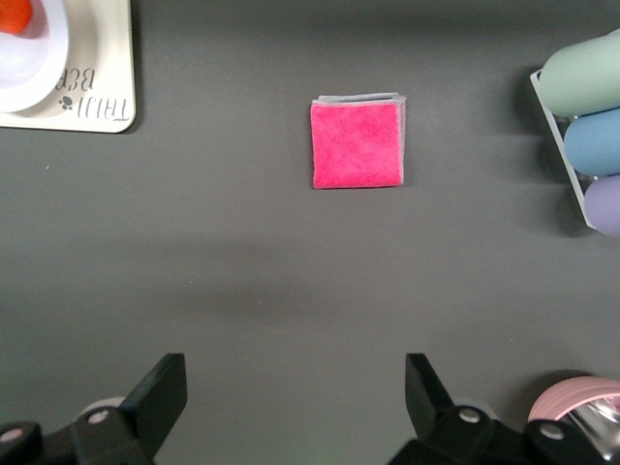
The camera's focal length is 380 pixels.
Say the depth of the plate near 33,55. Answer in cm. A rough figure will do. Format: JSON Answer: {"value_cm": 53}
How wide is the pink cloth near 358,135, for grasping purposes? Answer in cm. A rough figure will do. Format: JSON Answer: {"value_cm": 12}
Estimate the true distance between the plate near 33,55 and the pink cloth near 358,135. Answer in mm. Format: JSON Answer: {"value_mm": 472}
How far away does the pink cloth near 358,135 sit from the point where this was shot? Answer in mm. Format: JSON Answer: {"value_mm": 496}
